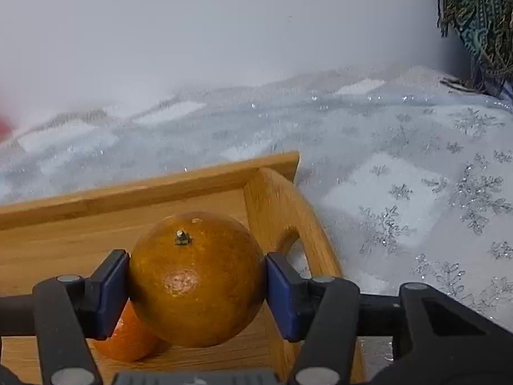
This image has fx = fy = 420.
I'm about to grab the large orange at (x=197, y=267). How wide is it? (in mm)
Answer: ~41 mm.
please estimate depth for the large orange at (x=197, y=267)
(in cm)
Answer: ~11.3 cm.
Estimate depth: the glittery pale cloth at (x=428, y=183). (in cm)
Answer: ~27.3 cm.
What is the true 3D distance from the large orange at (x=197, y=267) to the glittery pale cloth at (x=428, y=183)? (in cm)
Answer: ~23.2 cm.
